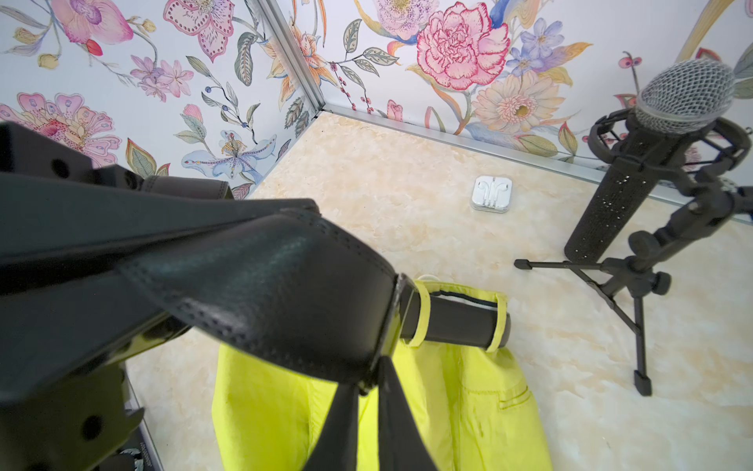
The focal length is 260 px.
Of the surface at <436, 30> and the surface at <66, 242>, the surface at <436, 30> is lower.
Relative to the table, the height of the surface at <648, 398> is 0.000 meters.
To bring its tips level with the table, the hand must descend 0.305 meters.
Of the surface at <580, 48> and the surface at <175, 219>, the surface at <175, 219> is higher.
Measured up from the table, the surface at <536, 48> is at 0.162 meters.
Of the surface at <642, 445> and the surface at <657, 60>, the surface at <642, 445> is lower.
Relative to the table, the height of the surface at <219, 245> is 0.364 meters.
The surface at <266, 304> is 0.357 meters above the table.
